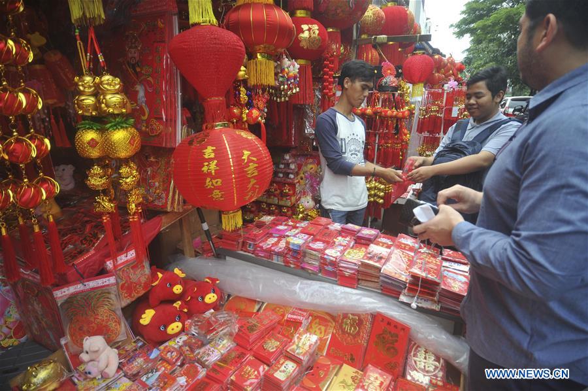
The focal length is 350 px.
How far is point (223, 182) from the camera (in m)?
0.957
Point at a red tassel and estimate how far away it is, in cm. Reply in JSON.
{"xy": [42, 257], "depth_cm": 100.9}
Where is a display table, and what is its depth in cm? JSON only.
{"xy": [330, 281], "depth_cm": 123.5}
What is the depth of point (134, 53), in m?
1.253
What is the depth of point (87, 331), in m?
1.131
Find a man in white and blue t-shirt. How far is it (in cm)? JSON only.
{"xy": [347, 150], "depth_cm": 159.2}
